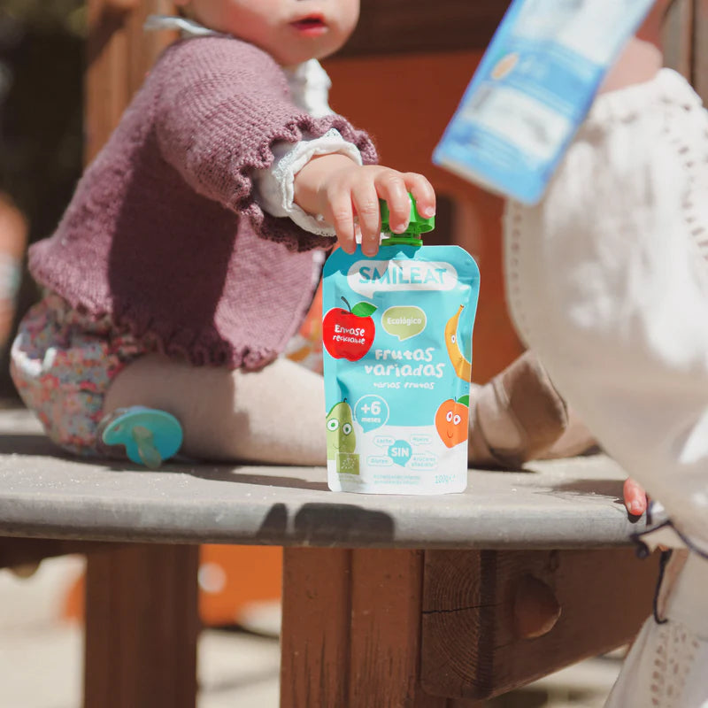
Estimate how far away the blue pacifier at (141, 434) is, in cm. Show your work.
Opposite edges: (101, 437), (183, 437)
Physical size ≈ 4.7 cm
Size in the image = 183 - 101 = 82 px
Focal length ≈ 2210 px
Distance from the camera = focal length * physical size / size in the image = 2210 * 4.7 / 82 = 126.7 cm
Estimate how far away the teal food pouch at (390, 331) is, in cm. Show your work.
Opposite edges: (412, 200), (410, 495)
Physical size ≈ 14.8 cm
Size in the image = sqrt((412 - 410)^2 + (495 - 200)^2) = 295 px
Distance from the camera = focal length * physical size / size in the image = 2210 * 14.8 / 295 = 110.9 cm
